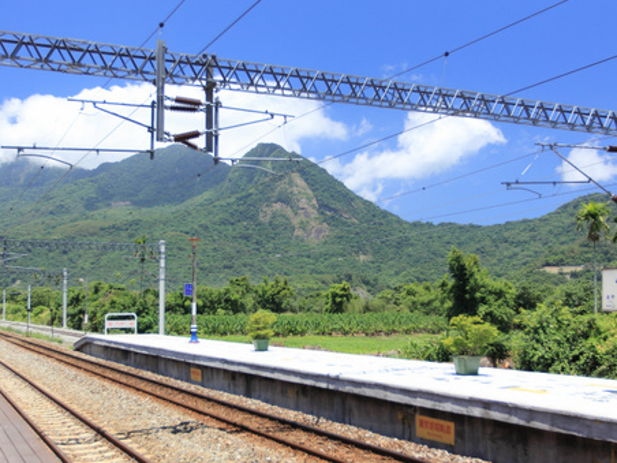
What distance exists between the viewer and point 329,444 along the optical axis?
1032 cm

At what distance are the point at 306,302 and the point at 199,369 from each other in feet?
201

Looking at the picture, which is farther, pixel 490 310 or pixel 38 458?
pixel 490 310

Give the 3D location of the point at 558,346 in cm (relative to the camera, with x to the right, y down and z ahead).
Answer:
(714, 327, 1759)

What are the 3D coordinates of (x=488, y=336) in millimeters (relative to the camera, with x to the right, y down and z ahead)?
(3809, 2237, 13052)

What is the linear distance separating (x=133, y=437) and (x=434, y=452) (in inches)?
205

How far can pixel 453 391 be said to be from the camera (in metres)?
10.0

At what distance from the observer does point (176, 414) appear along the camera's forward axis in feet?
42.4

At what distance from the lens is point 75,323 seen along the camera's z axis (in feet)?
204

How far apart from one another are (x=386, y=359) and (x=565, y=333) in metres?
5.24

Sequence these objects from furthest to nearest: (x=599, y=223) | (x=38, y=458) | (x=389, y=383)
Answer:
(x=599, y=223)
(x=389, y=383)
(x=38, y=458)

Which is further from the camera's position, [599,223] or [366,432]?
[599,223]

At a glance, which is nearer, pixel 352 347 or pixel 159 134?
pixel 159 134

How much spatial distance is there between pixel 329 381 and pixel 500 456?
164 inches

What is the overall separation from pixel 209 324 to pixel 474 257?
2397cm

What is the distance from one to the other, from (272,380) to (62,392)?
5.93 m

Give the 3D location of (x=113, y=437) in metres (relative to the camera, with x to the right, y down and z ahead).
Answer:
(-3.26, 3.45, 10.01)

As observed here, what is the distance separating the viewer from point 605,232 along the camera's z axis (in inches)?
1852

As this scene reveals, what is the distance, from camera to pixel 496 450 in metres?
9.21

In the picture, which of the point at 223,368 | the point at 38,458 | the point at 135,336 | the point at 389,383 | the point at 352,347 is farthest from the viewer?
the point at 352,347

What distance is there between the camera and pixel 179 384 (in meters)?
18.3

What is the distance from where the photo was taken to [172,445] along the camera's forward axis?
396 inches

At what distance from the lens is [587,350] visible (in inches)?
668
